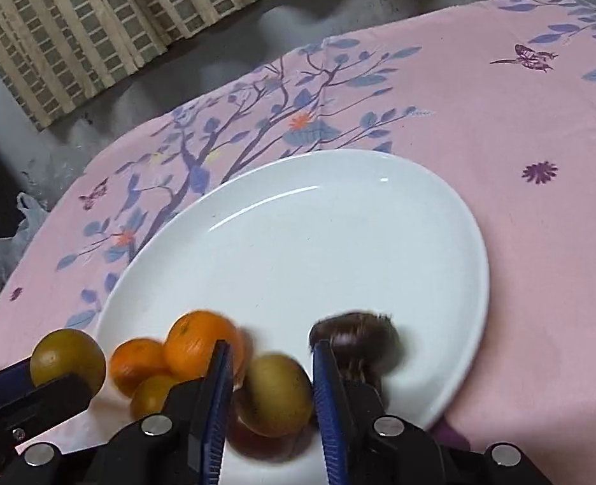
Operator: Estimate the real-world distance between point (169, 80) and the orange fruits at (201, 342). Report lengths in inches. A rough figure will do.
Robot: roughly 42 inches
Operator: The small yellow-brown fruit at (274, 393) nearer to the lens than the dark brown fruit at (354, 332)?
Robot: yep
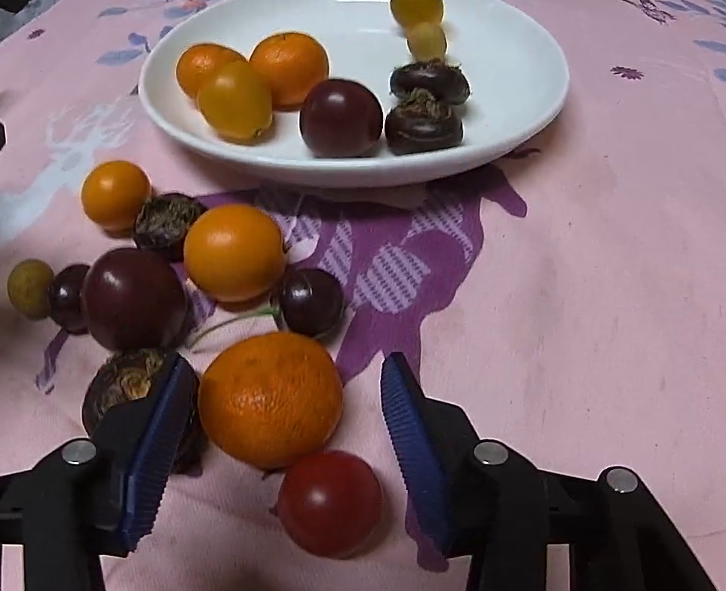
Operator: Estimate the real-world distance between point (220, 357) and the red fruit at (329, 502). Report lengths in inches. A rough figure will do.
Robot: roughly 2 inches
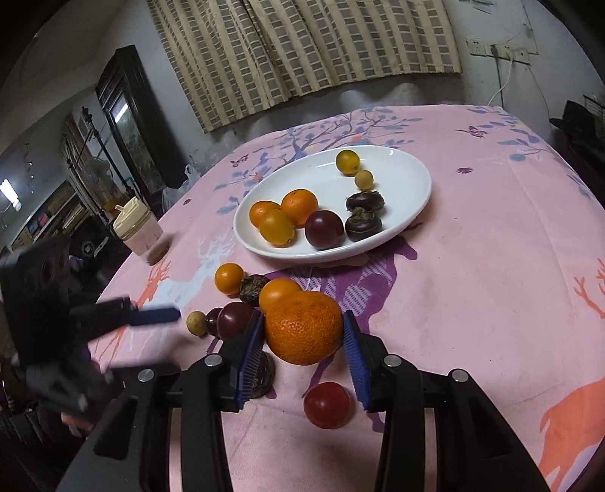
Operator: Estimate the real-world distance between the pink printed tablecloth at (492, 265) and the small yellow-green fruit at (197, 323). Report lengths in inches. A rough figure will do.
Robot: roughly 11 inches
